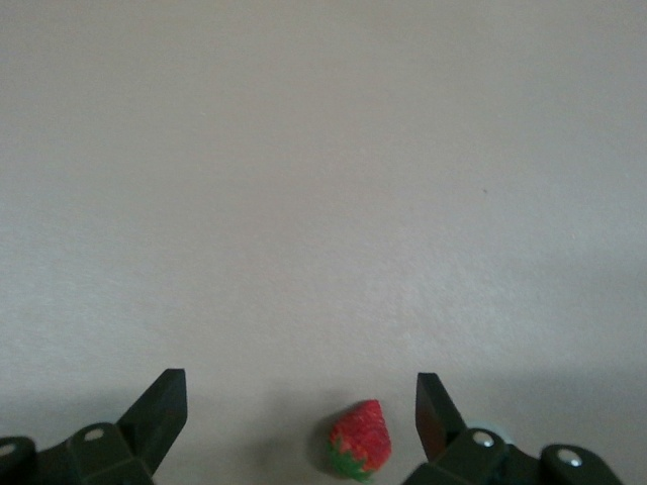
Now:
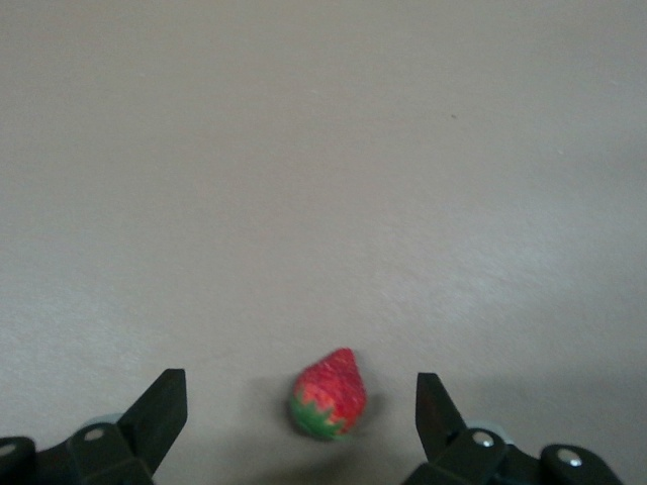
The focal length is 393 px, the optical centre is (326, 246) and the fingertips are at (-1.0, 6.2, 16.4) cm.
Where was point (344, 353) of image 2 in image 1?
[373, 405]
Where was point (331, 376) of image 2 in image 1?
[365, 430]
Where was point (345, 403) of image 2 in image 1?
[376, 455]
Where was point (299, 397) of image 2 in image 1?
[336, 446]
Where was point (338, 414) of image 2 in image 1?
[369, 464]
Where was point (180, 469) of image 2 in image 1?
out of view
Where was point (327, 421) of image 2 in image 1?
[359, 469]
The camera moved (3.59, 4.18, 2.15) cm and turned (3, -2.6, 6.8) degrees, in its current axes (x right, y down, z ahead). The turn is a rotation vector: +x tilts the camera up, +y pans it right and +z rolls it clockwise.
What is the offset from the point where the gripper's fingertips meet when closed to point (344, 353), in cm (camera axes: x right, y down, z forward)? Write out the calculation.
In image 1: (373, 405)
Lens distortion: small
With the camera's turn undone = (373, 405) rotated by (-3, 2.6, -6.8) degrees = (413, 423)
Disparity in y = 423 - 353 = 70 px
Pixels from centre = 423 - 246 = 177 px
Depth = (focal length * move down - pixels from centre * move ahead) / disparity = (393 * 4.18 - 177 * 2.15) / 70 = (1642.74 - 380.55) / 70 = 1262.19 / 70 = 18.0 cm
Right of the camera = (x - centre x) * depth / focal length = (344 - 326) * 18.0 / 393 = 0.8 cm
Down from the camera = (y - centre y) * depth / focal length = (353 - 246) * 18.0 / 393 = 4.9 cm
Offset = (right, down, depth) - fingertips = (0.8, 4.9, 18.0) - (-1.0, 6.2, 16.4) = (1.8, -1.3, 1.6) cm
Is that point where the fingertips would close? no
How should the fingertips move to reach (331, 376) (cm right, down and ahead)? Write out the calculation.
In image 1: (365, 430)
Lens distortion: small
With the camera's turn undone = (365, 430) rotated by (-3, 2.6, -6.8) degrees = (408, 450)
Disparity in x = 408 - 331 = 77 px
Pixels from centre = 408 - 326 = 82 px
Depth = (focal length * move right - pixels from centre * move ahead) / disparity = (393 * 3.59 - 82 * 2.15) / 77 = (1410.87 - 176.3) / 77 = 1234.57 / 77 = 16.0 cm
Right of the camera = (x - centre x) * depth / focal length = (331 - 326) * 16.0 / 393 = 0.2 cm
Down from the camera = (y - centre y) * depth / focal length = (376 - 246) * 16.0 / 393 = 5.3 cm
Offset = (right, down, depth) - fingertips = (0.2, 5.3, 16.0) - (-1.0, 6.2, 16.4) = (1.2, -0.9, -0.4) cm
Is that point where the fingertips would close? yes
